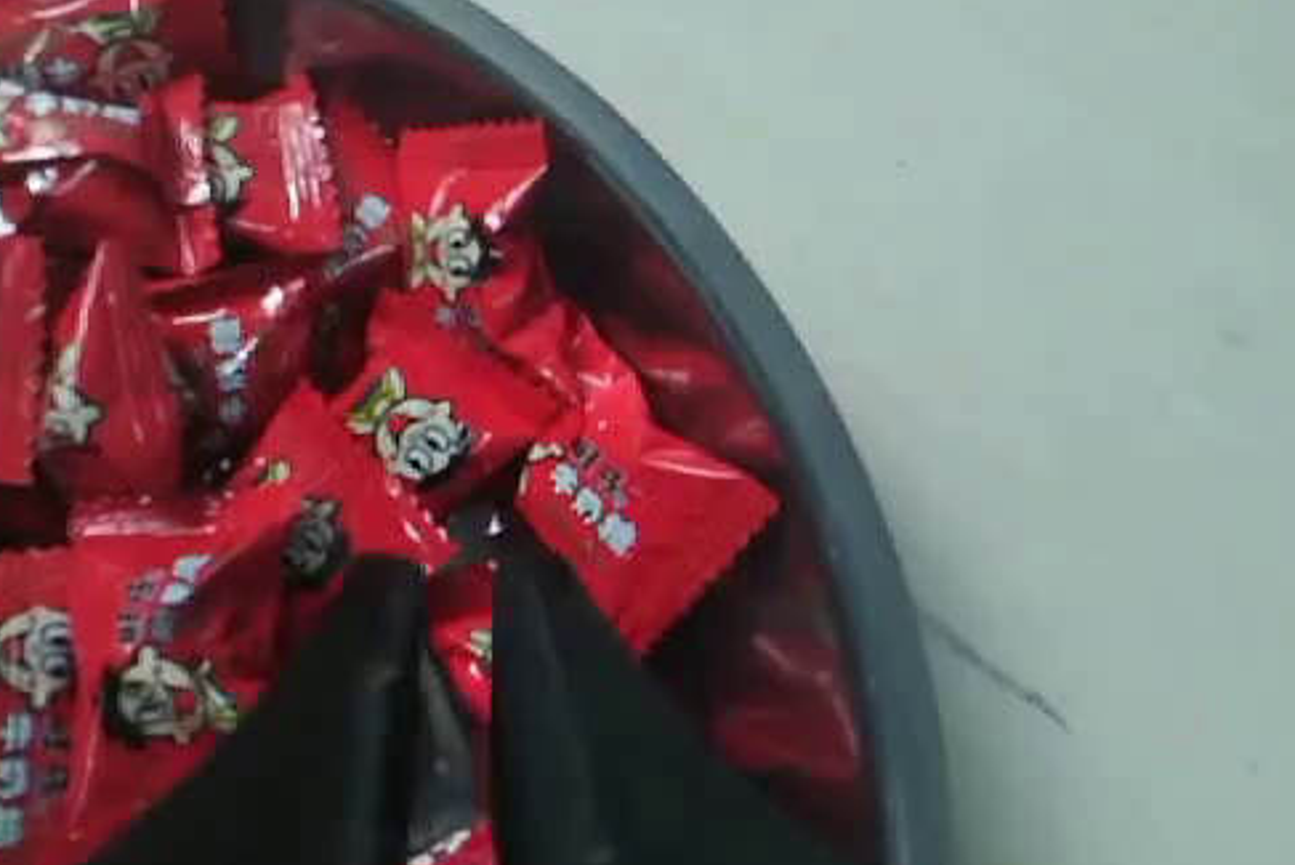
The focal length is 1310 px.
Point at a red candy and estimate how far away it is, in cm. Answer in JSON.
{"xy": [113, 405], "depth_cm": 15.5}
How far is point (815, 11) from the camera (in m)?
0.232
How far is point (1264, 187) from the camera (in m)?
0.230
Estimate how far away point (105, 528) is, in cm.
16.2
